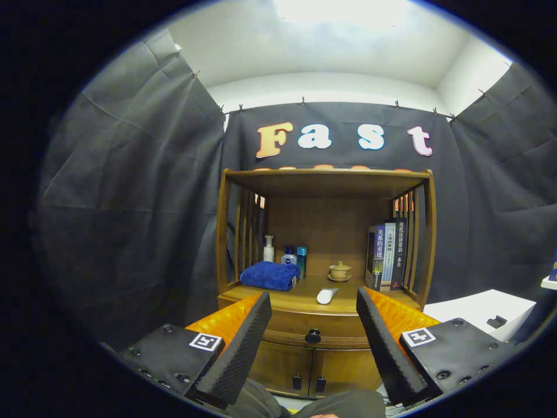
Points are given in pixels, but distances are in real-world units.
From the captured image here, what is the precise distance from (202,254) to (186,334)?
50.29 inches

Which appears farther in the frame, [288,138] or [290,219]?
[288,138]

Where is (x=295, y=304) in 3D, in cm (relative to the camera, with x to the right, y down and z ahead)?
(3.7, 30.2, 46.4)

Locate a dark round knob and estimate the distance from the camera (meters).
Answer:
(312,335), 0.382 meters

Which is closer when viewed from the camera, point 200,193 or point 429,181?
point 429,181

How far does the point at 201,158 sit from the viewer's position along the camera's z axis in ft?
4.205

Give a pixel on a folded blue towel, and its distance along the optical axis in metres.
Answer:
(270, 275), 0.604 metres

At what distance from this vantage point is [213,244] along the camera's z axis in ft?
4.242

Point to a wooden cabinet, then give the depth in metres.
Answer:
(325, 232), 0.804 metres

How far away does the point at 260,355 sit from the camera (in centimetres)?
43.5

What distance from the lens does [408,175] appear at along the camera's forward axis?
41.5 cm

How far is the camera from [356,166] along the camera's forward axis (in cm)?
120.2

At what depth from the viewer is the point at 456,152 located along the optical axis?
3.230 feet

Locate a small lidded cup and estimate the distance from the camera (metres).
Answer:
(340, 271), 0.662 metres

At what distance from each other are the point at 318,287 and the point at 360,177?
1.474 feet

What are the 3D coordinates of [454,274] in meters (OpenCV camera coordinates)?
(1.208, 0.533, 0.818)

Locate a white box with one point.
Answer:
(481, 310)

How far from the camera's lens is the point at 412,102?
124.0cm

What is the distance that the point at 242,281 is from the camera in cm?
60.5

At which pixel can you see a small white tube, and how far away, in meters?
(326, 296), 0.465 meters

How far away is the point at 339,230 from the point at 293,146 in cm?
88.9

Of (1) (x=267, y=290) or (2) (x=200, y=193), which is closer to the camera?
(1) (x=267, y=290)

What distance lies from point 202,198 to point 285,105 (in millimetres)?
1160
